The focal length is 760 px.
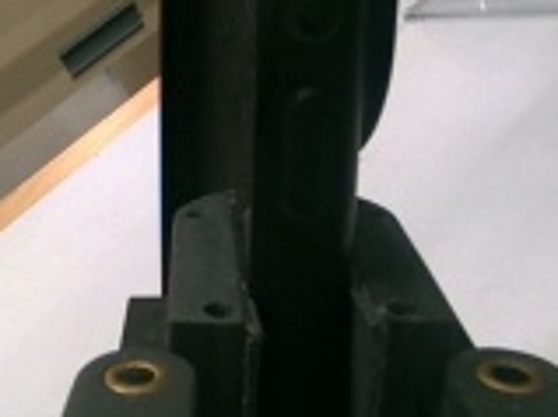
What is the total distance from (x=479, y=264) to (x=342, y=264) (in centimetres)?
19.3

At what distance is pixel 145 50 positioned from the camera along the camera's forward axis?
167.2 centimetres

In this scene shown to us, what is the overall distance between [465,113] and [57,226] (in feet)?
0.73

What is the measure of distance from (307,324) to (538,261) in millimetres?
191

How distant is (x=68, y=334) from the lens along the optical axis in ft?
1.08

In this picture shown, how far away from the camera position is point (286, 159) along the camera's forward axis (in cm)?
8.1

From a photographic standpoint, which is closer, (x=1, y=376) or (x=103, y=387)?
(x=103, y=387)

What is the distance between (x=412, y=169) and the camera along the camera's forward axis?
1.074ft

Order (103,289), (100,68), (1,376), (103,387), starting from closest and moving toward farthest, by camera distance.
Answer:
(103,387)
(1,376)
(103,289)
(100,68)

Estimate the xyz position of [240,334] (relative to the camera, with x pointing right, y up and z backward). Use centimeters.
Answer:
(-0.4, -1.3, -7.8)

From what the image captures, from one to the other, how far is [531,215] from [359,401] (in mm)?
211

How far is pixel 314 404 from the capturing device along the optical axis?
8.7cm

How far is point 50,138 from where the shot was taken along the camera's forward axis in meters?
2.19

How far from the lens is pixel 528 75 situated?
35.0 centimetres

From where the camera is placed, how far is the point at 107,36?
5.235ft

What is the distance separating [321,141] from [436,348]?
24 millimetres

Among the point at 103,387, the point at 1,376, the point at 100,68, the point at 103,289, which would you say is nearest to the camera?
the point at 103,387

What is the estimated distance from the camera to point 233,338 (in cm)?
7.8

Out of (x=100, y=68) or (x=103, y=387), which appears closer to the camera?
(x=103, y=387)

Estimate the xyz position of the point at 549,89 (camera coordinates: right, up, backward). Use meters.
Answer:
(0.113, 0.050, -0.334)

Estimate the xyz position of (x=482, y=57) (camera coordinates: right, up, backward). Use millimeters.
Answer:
(96, 72, -378)

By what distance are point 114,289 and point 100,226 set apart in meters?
0.06
